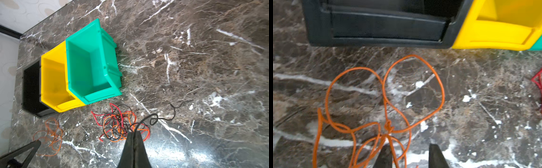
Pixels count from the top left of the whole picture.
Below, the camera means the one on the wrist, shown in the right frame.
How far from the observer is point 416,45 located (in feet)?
0.453

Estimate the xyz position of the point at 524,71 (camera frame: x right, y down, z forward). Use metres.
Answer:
(0.177, -0.018, 0.237)

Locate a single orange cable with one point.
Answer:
(388, 126)

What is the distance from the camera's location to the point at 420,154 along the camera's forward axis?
16.5 centimetres

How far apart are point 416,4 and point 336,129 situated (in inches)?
5.52

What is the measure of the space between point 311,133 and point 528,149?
0.261 m

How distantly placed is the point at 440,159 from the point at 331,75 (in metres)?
0.107

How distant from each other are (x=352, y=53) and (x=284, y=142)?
0.080 metres

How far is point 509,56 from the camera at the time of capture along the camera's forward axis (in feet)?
0.745

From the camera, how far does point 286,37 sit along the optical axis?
0.127m

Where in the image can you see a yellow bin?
(501, 35)

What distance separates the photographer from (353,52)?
0.478 ft

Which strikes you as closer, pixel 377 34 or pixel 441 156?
pixel 441 156

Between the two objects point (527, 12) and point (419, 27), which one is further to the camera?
point (527, 12)

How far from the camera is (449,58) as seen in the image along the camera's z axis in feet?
0.610

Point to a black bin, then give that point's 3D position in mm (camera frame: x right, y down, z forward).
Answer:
(388, 27), at (-15, -41, 120)

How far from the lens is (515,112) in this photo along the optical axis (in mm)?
222

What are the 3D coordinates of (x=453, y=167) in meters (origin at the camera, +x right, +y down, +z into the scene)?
(0.049, 0.081, 0.179)

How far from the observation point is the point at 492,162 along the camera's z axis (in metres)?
0.200

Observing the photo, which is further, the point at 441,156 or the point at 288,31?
the point at 288,31
